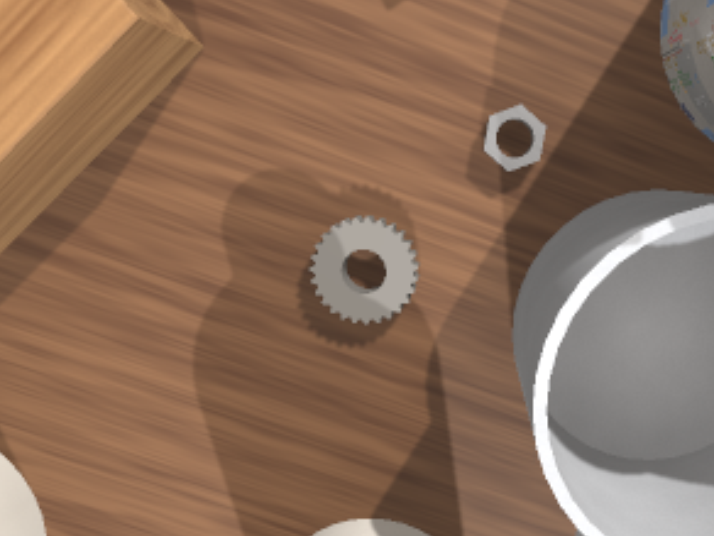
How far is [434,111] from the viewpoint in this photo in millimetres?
234

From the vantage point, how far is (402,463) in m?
0.248

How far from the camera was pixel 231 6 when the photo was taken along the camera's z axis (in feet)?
0.782

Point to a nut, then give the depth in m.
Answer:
(529, 123), 0.222 m

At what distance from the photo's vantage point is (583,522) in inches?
6.45

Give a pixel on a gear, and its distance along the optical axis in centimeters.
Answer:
[338, 277], 23.4 centimeters

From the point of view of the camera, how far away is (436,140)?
9.23 inches

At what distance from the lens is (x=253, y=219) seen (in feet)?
0.804
